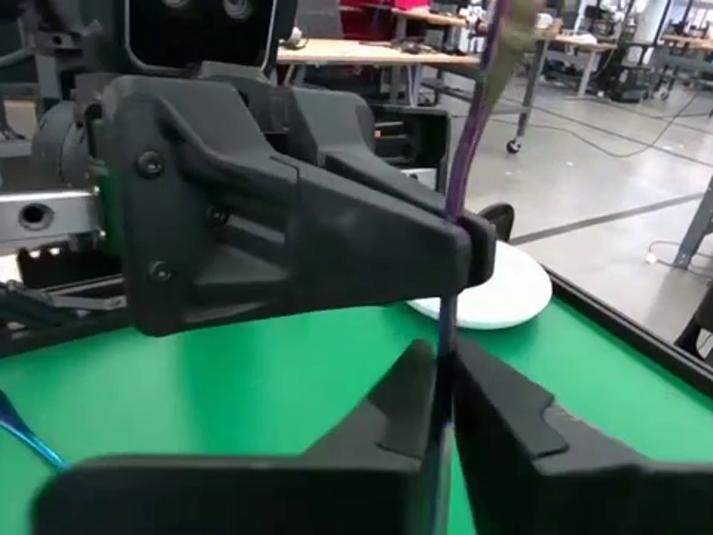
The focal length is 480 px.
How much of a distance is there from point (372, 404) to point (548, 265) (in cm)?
239.3

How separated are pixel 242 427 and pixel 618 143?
4.82 meters

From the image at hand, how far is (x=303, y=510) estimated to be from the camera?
0.04m

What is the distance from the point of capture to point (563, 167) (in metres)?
3.56

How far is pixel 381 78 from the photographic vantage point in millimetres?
3482

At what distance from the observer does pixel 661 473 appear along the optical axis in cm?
3.4

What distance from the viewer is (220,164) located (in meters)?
0.10

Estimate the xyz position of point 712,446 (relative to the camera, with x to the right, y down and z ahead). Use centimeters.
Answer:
(30.2, 15.2, 38.1)

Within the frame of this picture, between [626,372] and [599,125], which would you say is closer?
[626,372]

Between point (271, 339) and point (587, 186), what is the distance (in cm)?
333.1

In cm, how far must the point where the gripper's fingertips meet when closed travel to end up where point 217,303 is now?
5.1

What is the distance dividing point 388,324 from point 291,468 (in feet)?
1.52

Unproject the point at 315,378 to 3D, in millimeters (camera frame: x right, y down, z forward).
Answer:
(-35, 97, 425)

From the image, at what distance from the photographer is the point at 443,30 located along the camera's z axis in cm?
373.3

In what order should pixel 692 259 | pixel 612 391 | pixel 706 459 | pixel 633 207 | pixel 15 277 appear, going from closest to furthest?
pixel 706 459 < pixel 612 391 < pixel 15 277 < pixel 692 259 < pixel 633 207

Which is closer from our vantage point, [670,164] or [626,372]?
[626,372]

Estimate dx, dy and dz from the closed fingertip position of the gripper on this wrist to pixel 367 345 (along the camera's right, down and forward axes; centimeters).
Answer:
(-0.8, 5.7, 35.8)

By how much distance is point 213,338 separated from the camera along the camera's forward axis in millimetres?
460

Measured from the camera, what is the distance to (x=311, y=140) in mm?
117

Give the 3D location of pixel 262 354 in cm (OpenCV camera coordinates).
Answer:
(-8.5, 7.9, 44.7)

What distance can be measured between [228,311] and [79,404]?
1.135 ft

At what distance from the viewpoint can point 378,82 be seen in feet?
11.51

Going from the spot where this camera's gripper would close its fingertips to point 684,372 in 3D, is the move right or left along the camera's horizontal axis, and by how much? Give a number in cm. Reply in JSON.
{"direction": "right", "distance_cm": 30.5}

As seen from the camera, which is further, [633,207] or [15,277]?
[633,207]

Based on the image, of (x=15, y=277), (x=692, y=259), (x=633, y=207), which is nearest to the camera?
(x=15, y=277)

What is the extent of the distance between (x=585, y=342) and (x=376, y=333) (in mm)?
223

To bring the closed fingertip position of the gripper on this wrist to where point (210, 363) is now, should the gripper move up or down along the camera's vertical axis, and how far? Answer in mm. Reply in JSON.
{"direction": "down", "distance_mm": 65}
